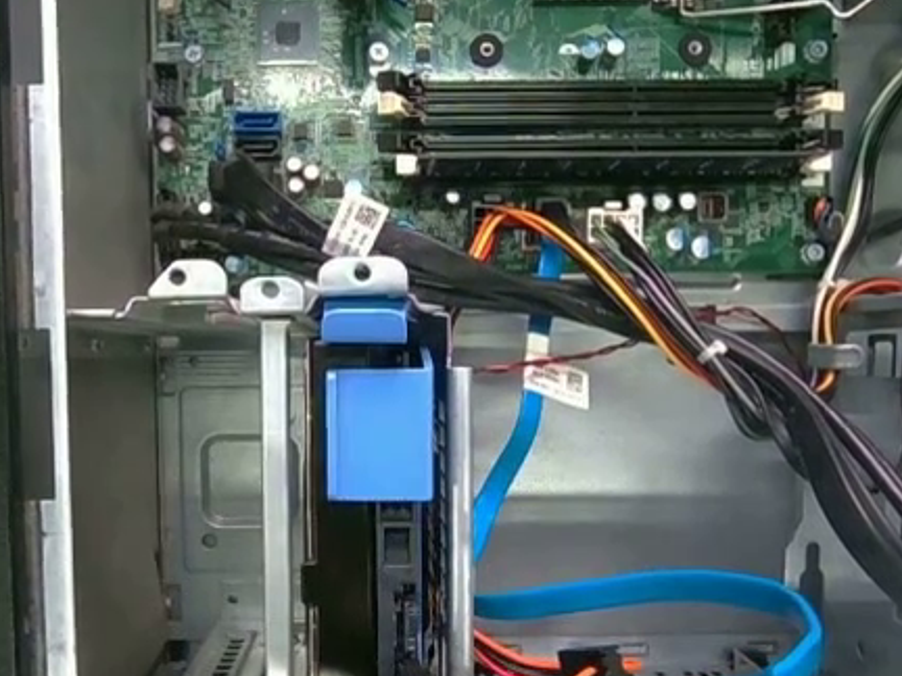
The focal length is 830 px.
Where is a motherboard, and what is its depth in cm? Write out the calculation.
Position in the image: (441, 55)
Edge pixels: (151, 85), (832, 85)
Apparent size = 832 − 151 = 681 px
Physical size ≈ 23.9 cm
Distance from the camera = focal length × physical size / apparent size = 830 × 23.9 / 681 = 29.1 cm
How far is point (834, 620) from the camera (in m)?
0.305
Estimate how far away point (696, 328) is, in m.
0.246
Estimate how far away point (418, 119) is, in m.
0.288
